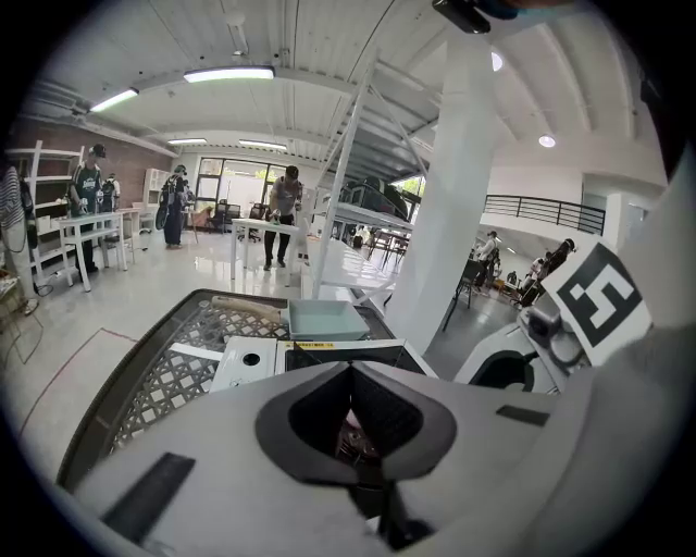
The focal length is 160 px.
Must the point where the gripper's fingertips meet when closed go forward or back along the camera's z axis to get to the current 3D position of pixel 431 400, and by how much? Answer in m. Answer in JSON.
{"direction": "back", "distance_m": 0.058}

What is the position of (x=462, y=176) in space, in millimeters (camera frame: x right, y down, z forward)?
(508, -460, 569)

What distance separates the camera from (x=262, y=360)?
7.66 inches

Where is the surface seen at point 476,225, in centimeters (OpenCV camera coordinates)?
(62.9, -26.5, 66.1)

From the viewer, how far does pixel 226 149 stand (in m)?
3.394

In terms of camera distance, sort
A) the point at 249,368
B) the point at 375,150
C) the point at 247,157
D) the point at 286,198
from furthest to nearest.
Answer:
the point at 247,157 → the point at 286,198 → the point at 375,150 → the point at 249,368

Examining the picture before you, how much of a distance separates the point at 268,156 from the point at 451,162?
5.245 m

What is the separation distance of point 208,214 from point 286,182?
3.661m

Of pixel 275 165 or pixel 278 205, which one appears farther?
pixel 275 165

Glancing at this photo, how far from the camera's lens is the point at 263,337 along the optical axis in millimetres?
356

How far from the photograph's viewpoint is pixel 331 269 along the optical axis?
3.641 feet

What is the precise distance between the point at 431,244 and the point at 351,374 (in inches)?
29.32

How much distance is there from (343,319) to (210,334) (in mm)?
359

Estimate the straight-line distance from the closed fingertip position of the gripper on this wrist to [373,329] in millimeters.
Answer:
402

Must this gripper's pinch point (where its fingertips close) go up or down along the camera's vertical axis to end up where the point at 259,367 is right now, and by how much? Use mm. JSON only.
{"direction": "down", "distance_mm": 61}

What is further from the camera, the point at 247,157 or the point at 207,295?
the point at 247,157

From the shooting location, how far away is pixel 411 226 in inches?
34.06

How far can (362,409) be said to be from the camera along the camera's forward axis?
8.5 cm

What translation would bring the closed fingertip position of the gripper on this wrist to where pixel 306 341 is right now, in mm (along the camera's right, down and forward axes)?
(-104, 85, 237)

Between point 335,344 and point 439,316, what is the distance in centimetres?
74.9

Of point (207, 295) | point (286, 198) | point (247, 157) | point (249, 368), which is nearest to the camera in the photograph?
point (249, 368)

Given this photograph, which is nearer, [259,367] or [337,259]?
[259,367]

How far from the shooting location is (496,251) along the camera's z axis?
3.015m

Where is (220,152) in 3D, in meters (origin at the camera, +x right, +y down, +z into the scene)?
(-3.851, -3.808, 3.375)

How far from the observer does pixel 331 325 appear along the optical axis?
45.2cm

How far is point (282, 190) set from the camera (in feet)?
7.086

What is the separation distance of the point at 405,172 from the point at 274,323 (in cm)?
129.6
